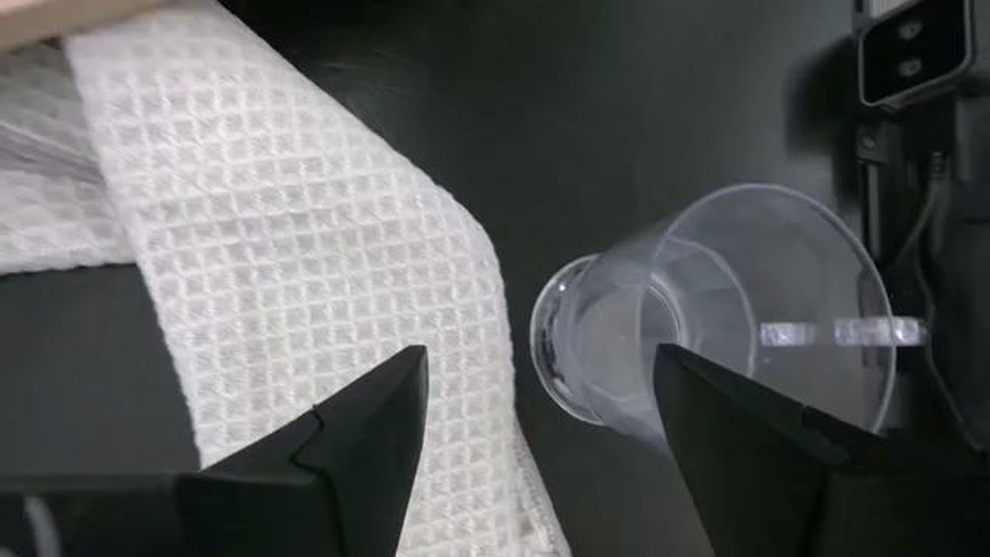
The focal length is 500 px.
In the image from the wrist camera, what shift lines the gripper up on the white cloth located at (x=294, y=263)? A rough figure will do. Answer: 72 mm to the left, 9 mm up
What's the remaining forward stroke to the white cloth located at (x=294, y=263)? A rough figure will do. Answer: 47 mm
